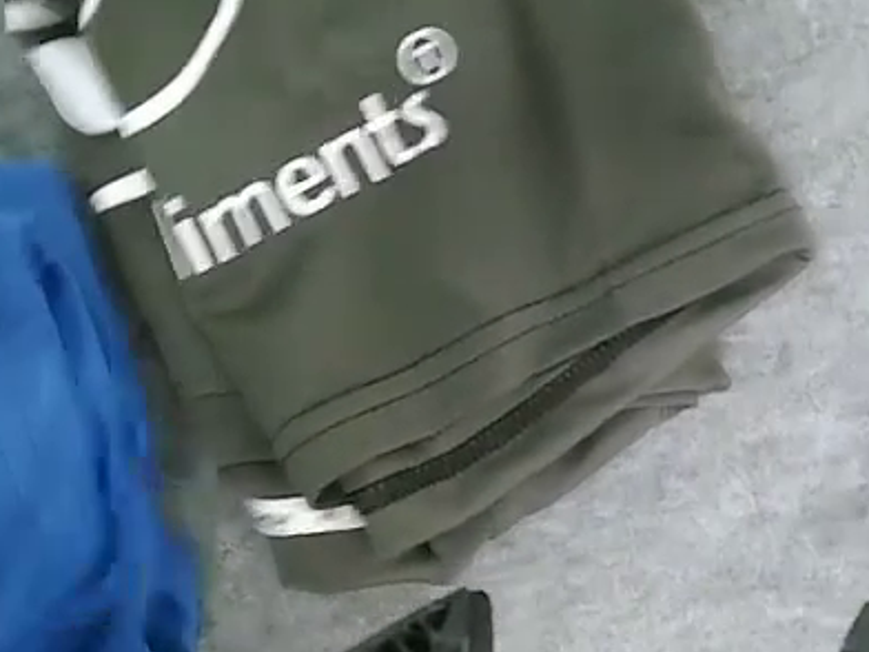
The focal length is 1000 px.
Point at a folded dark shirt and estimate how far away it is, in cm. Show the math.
Position in the image: (426, 214)
Edges: (128, 296), (688, 3)
Apparent size = sqrt((688 - 128)^2 + (296 - 3)^2) = 632 px
True size ≈ 15.7 cm
Depth = focal length * true size / apparent size = 1000 * 15.7 / 632 = 24.8 cm
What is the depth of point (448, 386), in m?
0.250
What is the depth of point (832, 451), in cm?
30.3
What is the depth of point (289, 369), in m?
0.235
